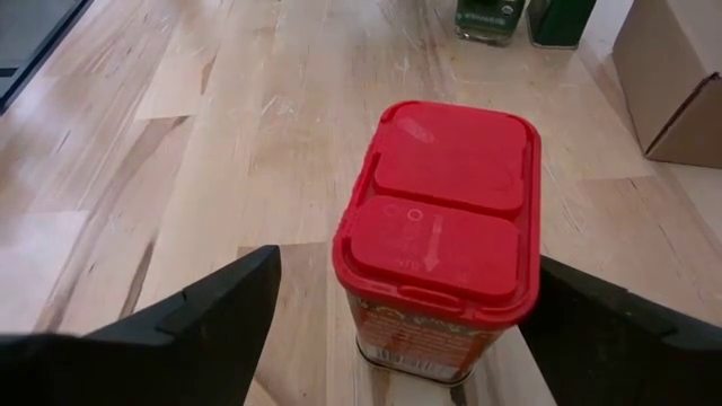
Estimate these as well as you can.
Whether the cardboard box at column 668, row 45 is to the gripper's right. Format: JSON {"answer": true}
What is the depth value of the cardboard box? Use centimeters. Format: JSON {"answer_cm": 18.8}
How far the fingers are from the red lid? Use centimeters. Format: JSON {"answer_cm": 3.1}
